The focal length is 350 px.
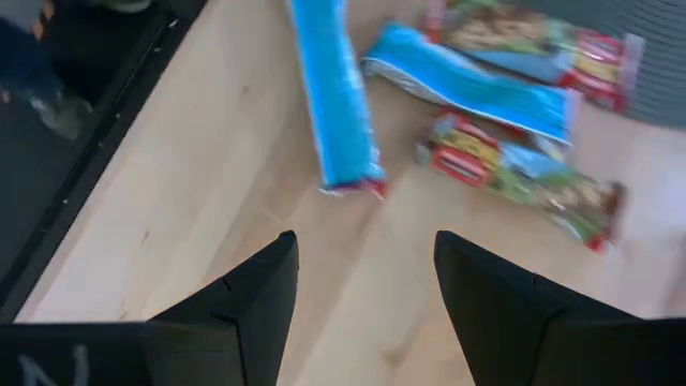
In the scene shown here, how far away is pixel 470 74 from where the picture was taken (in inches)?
7.36

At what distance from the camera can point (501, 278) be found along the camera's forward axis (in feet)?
0.237

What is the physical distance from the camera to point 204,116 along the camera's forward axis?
187mm

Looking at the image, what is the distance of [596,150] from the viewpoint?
0.689 ft

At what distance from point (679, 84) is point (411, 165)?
7.12 inches

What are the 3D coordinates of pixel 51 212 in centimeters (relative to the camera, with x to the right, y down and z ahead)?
(-14.7, 1.1, 17.5)

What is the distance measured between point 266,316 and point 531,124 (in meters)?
0.169

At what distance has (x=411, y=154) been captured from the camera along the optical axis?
0.197m

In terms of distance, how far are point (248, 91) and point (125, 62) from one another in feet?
0.216

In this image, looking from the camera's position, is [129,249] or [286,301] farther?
[129,249]

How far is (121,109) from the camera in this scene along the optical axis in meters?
0.182

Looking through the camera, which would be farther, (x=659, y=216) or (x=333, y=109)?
(x=659, y=216)

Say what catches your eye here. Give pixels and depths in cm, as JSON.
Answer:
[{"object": "bars", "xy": [349, 152], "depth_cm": 17.7}]

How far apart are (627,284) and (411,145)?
6.14 inches

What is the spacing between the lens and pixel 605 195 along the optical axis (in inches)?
7.14

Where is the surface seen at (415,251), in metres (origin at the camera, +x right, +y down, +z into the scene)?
(0.041, 0.034, 0.195)

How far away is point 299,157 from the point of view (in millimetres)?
192

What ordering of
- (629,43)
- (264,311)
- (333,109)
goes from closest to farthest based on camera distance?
(264,311) → (333,109) → (629,43)
